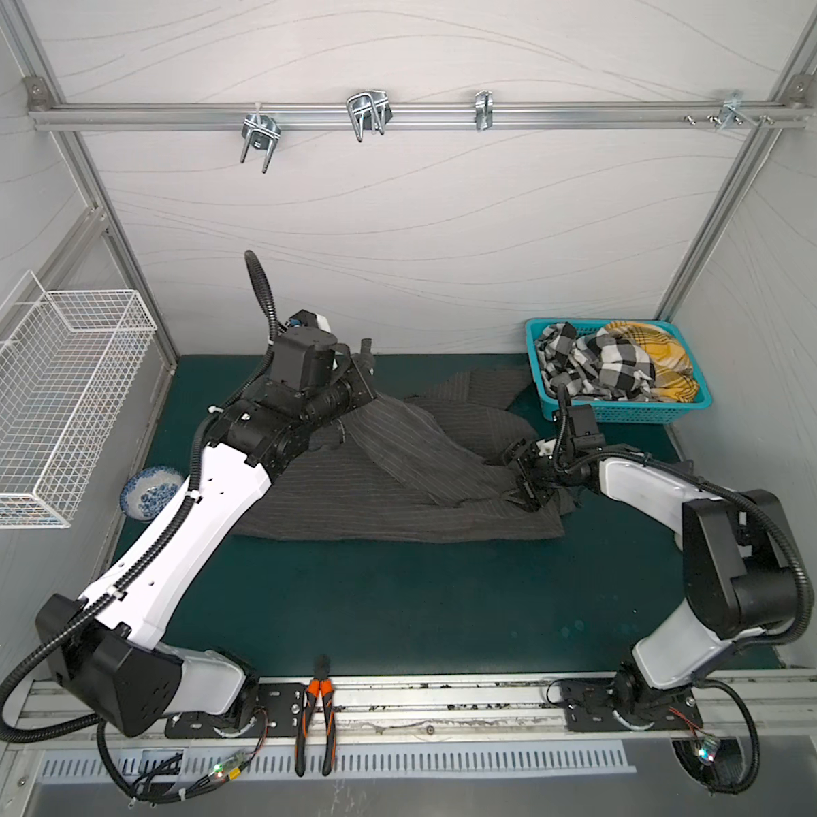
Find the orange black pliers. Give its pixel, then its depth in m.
(321, 687), 0.761 m
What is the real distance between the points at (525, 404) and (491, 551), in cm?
37.2
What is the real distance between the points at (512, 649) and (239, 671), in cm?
44.2
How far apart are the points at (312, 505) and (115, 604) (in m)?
0.564
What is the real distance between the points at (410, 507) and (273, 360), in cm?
51.2
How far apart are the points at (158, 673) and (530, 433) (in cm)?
84.0
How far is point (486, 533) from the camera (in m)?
0.919
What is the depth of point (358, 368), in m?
0.642
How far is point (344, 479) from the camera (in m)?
1.013
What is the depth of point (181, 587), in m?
0.442
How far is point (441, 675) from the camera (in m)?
0.786
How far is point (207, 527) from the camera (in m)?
0.449
